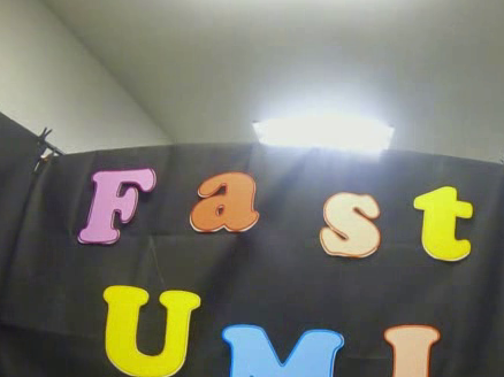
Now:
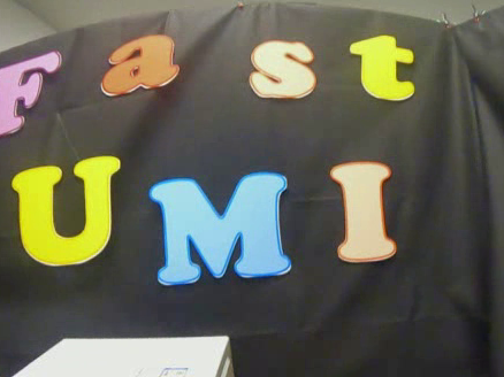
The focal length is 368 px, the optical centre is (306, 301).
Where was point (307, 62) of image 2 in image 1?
[373, 218]
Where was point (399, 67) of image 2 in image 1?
[458, 223]
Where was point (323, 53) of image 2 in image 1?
[389, 207]
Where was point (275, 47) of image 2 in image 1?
[345, 200]
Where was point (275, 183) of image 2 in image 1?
[333, 340]
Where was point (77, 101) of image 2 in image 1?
[168, 229]
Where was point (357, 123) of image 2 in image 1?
[414, 282]
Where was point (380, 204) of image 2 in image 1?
[426, 365]
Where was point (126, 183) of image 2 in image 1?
[203, 319]
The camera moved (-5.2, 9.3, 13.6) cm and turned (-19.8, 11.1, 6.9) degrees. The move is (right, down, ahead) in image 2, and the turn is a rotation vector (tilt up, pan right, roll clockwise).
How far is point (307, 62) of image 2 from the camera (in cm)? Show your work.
Match in image 1: (373, 218)
Lens distortion: too large to triangulate
Depth by eye ≈ 80.5 cm
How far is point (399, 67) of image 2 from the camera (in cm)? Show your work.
Match in image 1: (458, 223)
Lens distortion: too large to triangulate
Depth by eye ≈ 84.0 cm
